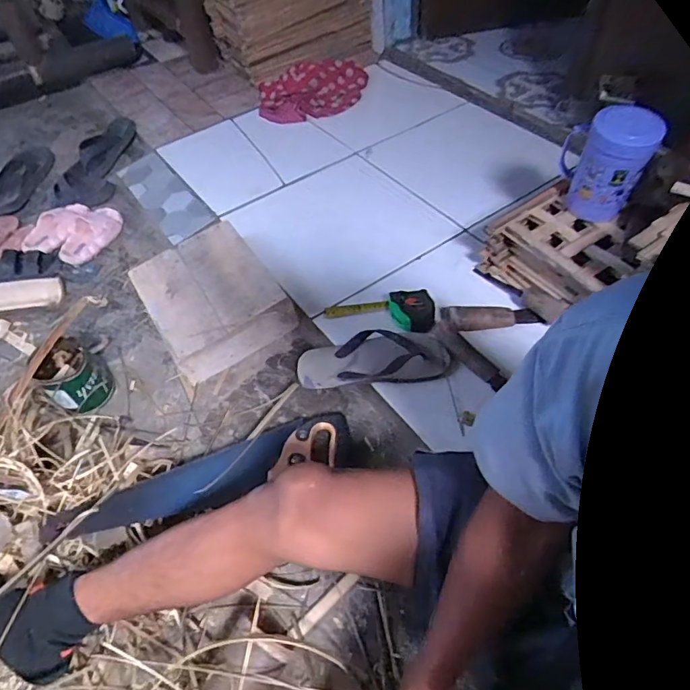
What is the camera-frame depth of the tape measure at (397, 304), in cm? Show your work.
Edges: (323, 311), (436, 311)
Real size across the view ~ 21.0 cm
Size in pixels = 436 - 323 = 113 px
Focal length ~ 490 px
Depth = focal length * real size / size in pixels = 490 * 21.0 / 113 = 91.1 cm
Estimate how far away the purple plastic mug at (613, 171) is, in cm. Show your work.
Edges: (640, 106), (573, 216)
Real size across the view ~ 21.5 cm
Size in pixels = sqrt((640 - 573)**2 + (216 - 106)**2) = 129 px
Depth = focal length * real size / size in pixels = 490 * 21.5 / 129 = 81.7 cm
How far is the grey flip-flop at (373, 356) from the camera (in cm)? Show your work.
Edges: (296, 363), (448, 352)
Real size across the view ~ 26.4 cm
Size in pixels = sqrt((448 - 296)**2 + (363 - 352)**2) = 152 px
Depth = focal length * real size / size in pixels = 490 * 26.4 / 152 = 85.1 cm
